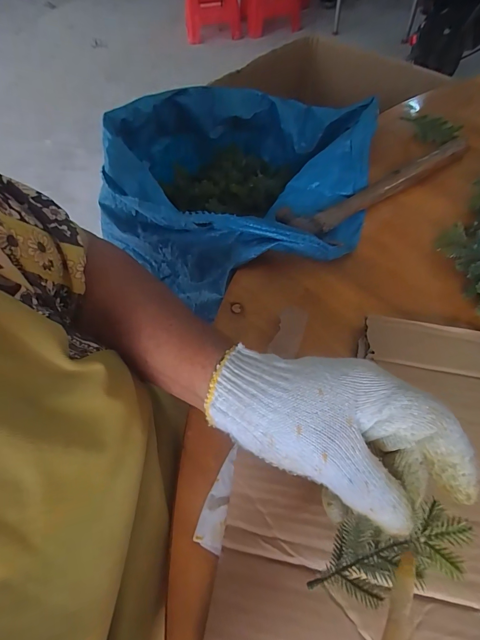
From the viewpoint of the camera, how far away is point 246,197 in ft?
1.815

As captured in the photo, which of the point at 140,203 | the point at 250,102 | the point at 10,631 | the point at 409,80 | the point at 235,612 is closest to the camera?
the point at 10,631

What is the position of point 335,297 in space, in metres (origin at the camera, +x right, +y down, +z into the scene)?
(0.099, -0.024, 0.361)

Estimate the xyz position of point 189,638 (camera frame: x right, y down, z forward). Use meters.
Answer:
(-0.034, 0.211, 0.230)

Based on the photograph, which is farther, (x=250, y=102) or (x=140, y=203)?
(x=250, y=102)

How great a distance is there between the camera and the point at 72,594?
7.31 inches

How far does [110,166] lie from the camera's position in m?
0.443

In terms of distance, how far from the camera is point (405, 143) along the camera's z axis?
521mm

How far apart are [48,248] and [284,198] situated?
12.24 inches

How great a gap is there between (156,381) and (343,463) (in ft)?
0.479

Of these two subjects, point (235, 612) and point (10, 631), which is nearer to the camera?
point (10, 631)

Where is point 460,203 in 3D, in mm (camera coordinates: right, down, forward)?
(275, -145, 433)

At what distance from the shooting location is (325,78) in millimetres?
1040

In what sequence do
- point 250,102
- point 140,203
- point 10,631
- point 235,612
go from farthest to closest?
point 250,102 → point 140,203 → point 235,612 → point 10,631

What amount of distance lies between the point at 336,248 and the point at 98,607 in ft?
1.163

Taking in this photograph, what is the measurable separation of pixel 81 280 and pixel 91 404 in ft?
0.339

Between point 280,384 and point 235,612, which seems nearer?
point 280,384

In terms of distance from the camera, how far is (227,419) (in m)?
0.204

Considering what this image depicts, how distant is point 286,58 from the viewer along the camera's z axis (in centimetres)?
102.4

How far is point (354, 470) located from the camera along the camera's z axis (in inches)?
7.13

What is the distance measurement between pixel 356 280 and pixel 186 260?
213 mm

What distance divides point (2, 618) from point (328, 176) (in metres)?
0.490

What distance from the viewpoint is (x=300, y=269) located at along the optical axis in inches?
15.30
